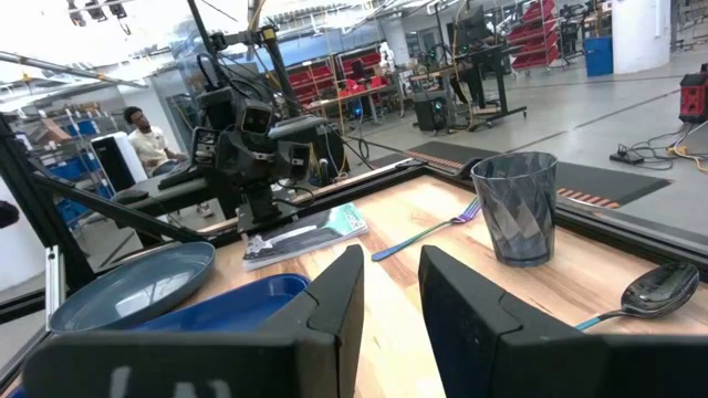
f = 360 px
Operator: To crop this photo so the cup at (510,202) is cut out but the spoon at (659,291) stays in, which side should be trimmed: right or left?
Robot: left
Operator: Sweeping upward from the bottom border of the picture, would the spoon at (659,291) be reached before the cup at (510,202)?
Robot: yes
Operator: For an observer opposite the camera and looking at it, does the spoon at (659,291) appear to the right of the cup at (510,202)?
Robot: no
